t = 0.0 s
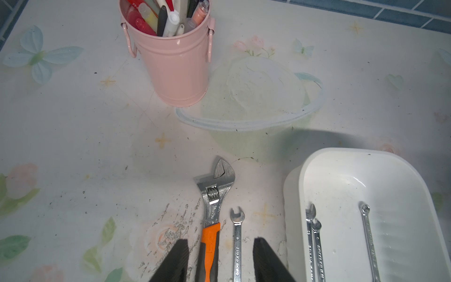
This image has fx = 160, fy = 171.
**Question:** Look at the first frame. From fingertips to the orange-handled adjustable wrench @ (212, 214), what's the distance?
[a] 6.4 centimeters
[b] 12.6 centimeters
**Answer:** b

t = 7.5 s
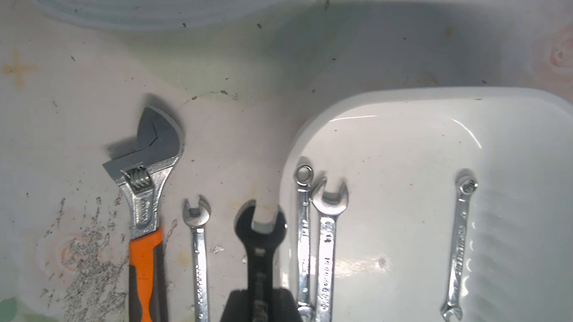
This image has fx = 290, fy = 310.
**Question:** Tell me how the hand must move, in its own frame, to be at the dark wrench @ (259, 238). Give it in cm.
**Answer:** 0.0 centimeters to the right, then 1.8 centimeters up, then 0.5 centimeters forward.

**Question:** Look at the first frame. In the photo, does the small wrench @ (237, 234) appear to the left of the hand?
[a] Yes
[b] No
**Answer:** b

